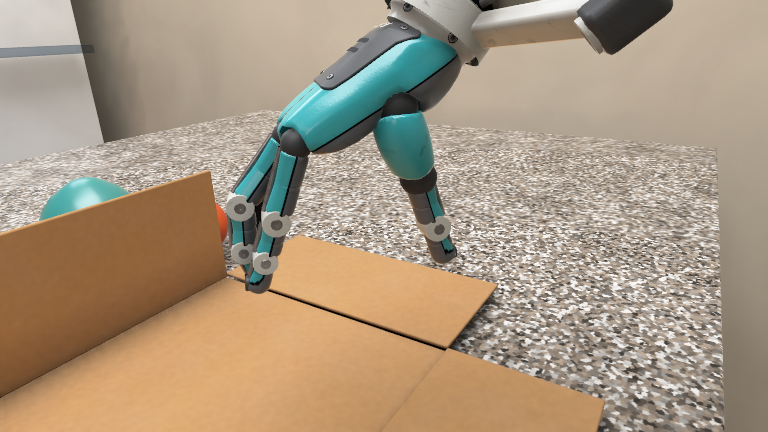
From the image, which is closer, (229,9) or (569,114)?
(569,114)

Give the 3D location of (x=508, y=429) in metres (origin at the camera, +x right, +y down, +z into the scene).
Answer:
(0.067, 0.115, 0.264)

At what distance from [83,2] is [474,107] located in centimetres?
163.0

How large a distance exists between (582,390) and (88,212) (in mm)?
341

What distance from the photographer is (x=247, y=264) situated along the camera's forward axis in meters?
0.197

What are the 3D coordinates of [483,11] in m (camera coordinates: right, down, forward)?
(0.035, -0.073, 0.175)

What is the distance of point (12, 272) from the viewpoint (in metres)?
0.295

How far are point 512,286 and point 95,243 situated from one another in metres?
0.326

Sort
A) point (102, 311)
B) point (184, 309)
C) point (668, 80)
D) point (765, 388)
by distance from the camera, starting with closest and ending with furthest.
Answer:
point (102, 311) < point (184, 309) < point (668, 80) < point (765, 388)

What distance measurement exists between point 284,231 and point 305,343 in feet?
0.612

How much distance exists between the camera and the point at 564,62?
104.1 cm

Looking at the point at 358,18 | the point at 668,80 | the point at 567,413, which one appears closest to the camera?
the point at 567,413

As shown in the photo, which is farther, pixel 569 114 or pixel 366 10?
pixel 366 10

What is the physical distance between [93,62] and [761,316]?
2313 mm

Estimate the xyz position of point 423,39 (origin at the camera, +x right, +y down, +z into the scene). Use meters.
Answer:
(0.014, -0.061, 0.170)

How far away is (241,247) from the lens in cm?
19.2

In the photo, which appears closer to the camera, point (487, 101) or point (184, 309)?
point (184, 309)

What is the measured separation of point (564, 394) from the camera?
287 millimetres

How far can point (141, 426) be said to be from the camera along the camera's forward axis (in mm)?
277

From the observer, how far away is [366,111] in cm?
16.9

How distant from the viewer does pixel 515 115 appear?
1133mm

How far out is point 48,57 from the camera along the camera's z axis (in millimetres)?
1631

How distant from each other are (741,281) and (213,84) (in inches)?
61.23
